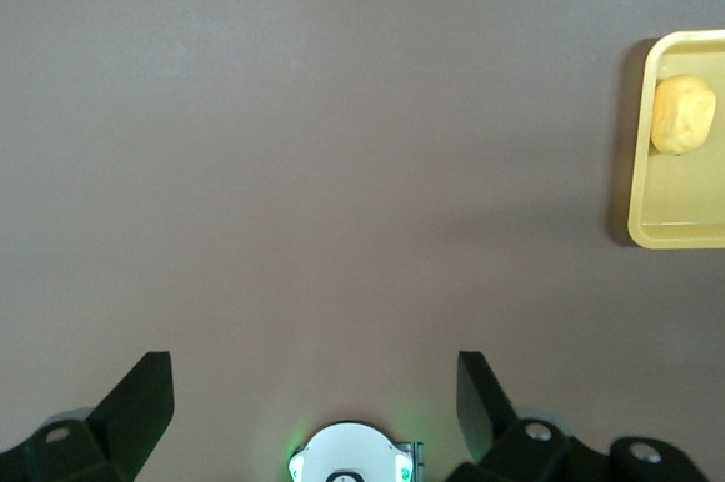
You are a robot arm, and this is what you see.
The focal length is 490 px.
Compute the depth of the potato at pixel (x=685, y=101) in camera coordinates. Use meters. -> Around 0.560 m.
